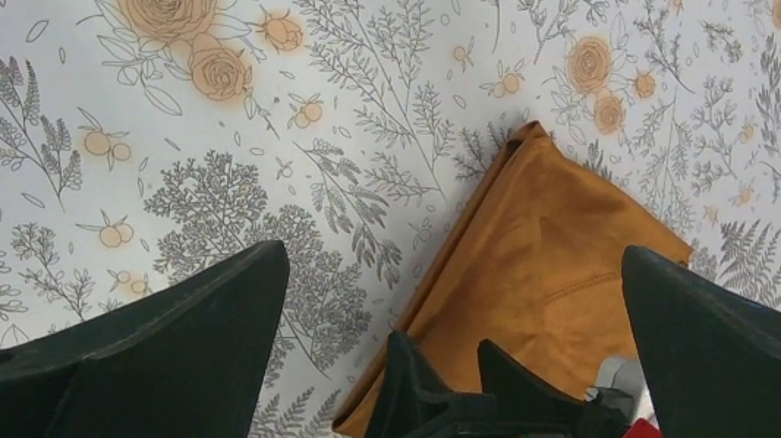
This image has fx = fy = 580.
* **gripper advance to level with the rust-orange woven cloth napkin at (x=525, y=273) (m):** 0.13
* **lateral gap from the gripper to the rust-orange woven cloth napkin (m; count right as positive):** 0.05
